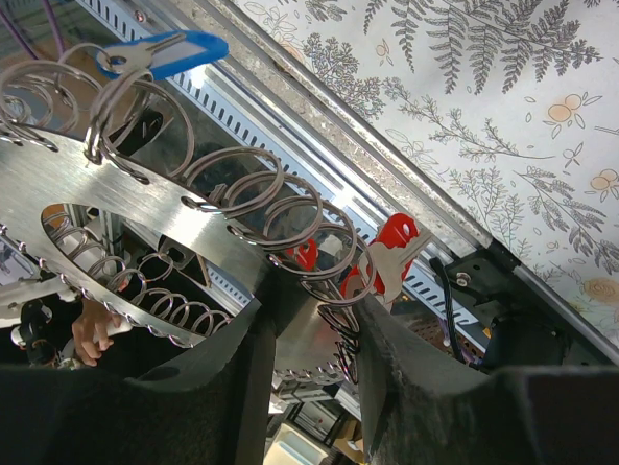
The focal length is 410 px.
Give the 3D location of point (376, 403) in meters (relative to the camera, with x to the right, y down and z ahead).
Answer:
(0.016, 0.041, 0.096)

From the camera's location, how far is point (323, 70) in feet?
1.078

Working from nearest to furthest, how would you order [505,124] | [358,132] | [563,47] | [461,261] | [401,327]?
1. [401,327]
2. [563,47]
3. [505,124]
4. [358,132]
5. [461,261]

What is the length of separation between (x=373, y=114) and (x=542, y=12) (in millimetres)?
135

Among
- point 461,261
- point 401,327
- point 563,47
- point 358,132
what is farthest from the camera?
point 461,261

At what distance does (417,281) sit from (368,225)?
0.084m

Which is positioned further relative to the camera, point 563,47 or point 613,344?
point 613,344

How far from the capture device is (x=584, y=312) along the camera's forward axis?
1.140ft

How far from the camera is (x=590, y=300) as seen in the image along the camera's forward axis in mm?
336

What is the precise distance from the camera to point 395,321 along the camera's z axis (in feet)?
0.353

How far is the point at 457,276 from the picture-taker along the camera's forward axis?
397mm

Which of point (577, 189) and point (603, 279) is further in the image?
point (603, 279)

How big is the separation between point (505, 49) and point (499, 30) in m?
0.012

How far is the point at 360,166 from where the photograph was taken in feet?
1.236

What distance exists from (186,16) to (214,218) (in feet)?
1.083

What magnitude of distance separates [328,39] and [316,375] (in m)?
0.249

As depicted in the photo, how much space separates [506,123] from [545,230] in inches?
3.80

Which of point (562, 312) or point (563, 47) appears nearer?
point (563, 47)

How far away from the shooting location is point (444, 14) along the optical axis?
0.251 metres

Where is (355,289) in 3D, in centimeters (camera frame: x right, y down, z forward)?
(1.5, 1.9, 13.5)

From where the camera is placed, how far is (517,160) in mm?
289

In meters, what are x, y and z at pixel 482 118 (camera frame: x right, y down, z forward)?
(0.121, -0.080, 0.283)

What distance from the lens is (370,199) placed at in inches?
15.66
